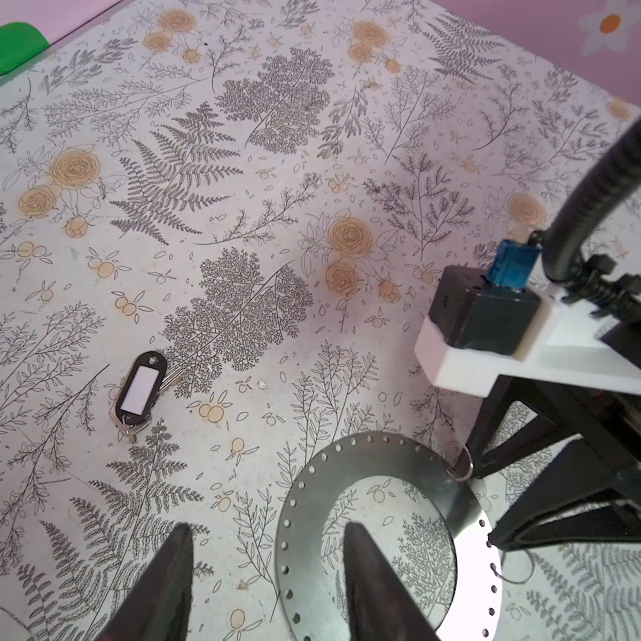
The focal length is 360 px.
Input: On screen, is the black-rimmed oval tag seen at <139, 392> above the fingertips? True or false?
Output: True.
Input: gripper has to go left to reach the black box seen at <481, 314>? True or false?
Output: false
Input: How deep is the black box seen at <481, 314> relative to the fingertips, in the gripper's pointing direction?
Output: In the gripper's forward direction, the gap from the tips to the black box seen at <481, 314> measures 7 centimeters.
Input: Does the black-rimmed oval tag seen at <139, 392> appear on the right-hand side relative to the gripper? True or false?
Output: false
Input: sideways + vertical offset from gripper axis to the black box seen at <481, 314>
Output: The alignment correction needed for the black box seen at <481, 314> in the end effector's frame is 8 centimeters right and 3 centimeters up.
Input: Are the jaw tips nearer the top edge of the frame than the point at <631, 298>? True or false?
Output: False.
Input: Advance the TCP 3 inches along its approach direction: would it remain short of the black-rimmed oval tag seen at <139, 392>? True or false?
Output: true
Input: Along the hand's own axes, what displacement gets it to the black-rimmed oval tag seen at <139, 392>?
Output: Measured from the fingertips in the gripper's frame, the black-rimmed oval tag seen at <139, 392> lies 8 centimeters left, 5 centimeters down and 14 centimeters forward.
